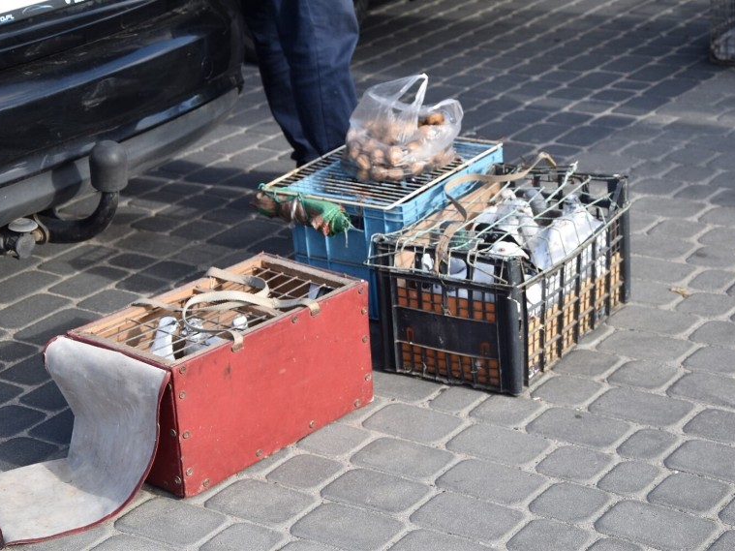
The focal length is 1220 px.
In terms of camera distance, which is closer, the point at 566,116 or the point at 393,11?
the point at 566,116

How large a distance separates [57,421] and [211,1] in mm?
1836

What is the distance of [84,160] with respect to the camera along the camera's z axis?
4.37 meters

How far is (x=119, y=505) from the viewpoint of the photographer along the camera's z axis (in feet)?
11.1

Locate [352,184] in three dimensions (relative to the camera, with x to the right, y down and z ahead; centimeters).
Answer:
(-5, -33, 445)

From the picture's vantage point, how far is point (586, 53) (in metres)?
7.62

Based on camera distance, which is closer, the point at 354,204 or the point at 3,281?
the point at 354,204

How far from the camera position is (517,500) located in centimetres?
340

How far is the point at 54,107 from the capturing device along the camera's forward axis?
4216 mm

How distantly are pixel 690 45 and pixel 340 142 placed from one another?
3.42 metres

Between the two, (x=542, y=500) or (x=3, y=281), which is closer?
(x=542, y=500)

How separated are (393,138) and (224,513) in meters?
1.60

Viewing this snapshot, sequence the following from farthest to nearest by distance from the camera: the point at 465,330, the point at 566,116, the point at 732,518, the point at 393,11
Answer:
the point at 393,11 > the point at 566,116 > the point at 465,330 > the point at 732,518

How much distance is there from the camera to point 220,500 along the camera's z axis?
3484 millimetres

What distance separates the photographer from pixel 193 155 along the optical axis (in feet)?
20.8

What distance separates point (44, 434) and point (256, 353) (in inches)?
33.1

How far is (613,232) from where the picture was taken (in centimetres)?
427

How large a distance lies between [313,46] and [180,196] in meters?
1.20

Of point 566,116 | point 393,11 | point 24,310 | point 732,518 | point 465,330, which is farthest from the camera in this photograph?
point 393,11

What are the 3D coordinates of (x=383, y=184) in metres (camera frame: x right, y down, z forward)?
(0.06, -0.33, 4.39)

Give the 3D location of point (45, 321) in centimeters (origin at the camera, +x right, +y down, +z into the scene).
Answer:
(-122, 18, 463)

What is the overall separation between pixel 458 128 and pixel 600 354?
1017 mm

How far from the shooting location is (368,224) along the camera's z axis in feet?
13.8
